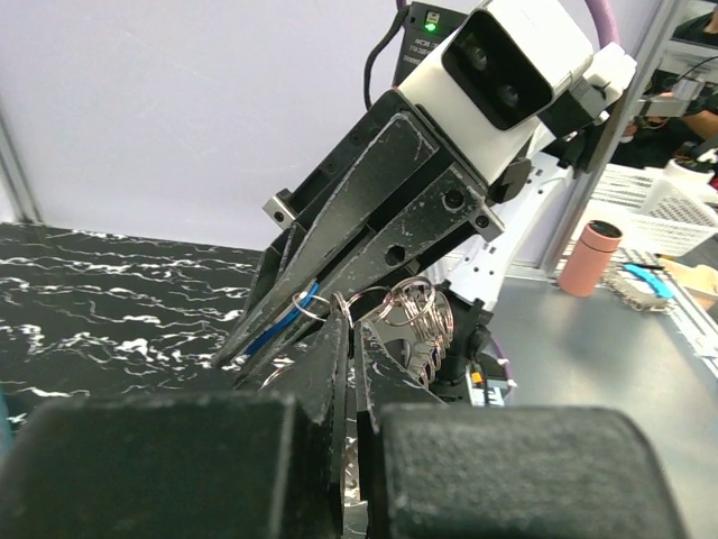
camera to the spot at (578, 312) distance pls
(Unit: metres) around 0.783 metres
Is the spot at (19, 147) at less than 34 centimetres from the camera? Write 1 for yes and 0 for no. 0
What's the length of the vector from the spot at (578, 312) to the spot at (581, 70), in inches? around 28.3 inches
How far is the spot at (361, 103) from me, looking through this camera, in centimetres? around 70.5 centimetres
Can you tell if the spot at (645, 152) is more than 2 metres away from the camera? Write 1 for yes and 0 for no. 0
